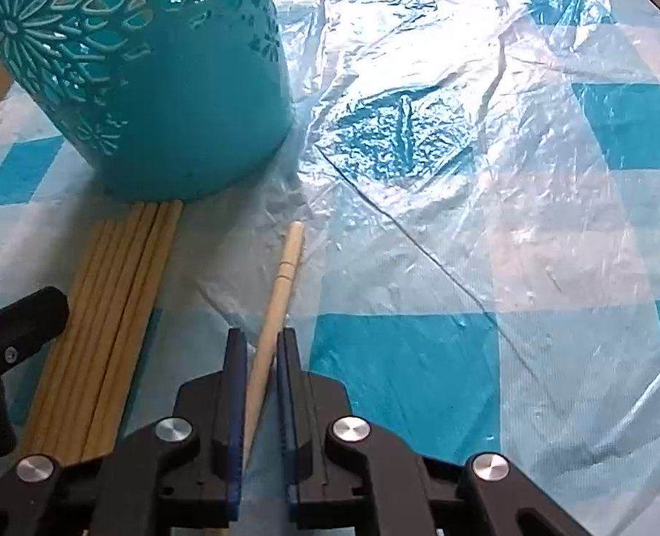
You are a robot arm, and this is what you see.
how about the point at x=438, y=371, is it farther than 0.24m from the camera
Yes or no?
No
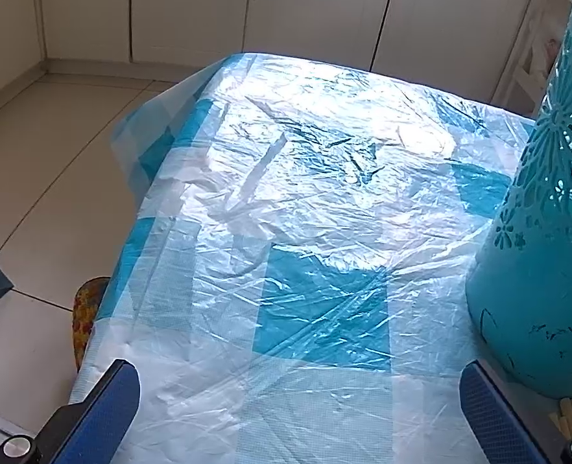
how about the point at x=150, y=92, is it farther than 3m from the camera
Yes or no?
No
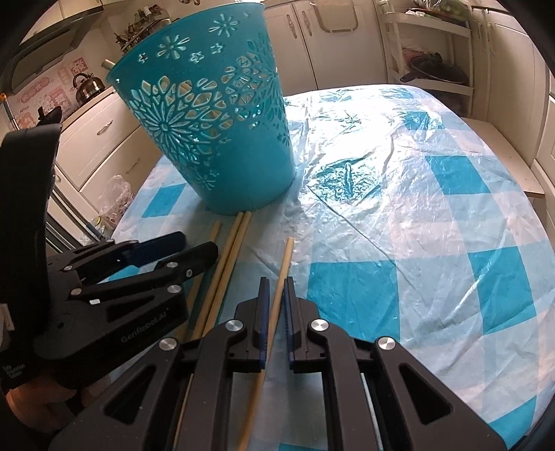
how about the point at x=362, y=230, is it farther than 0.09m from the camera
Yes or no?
Yes
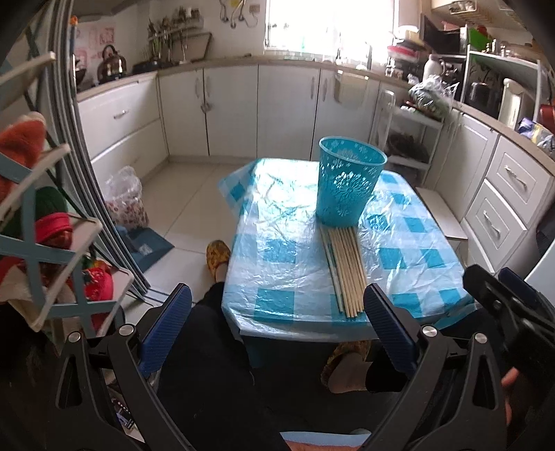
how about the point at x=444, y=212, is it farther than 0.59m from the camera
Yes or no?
Yes
